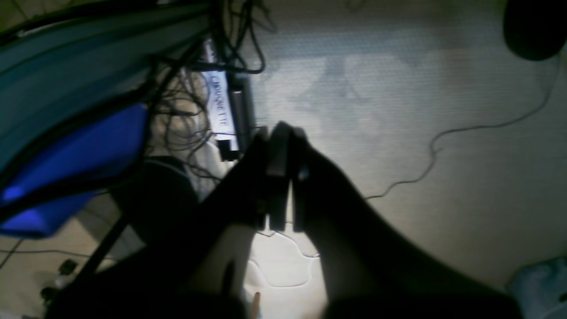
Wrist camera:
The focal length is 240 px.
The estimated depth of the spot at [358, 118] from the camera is 692 mm.
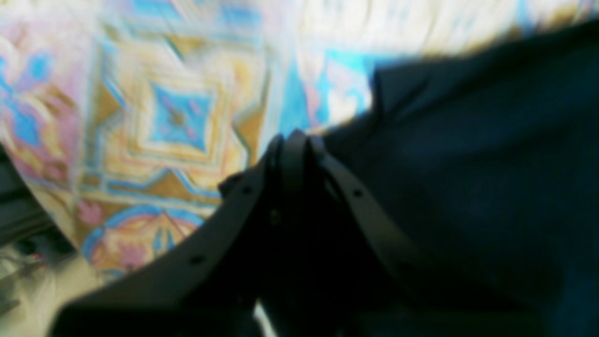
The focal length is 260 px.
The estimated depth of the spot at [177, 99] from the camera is 119 mm.
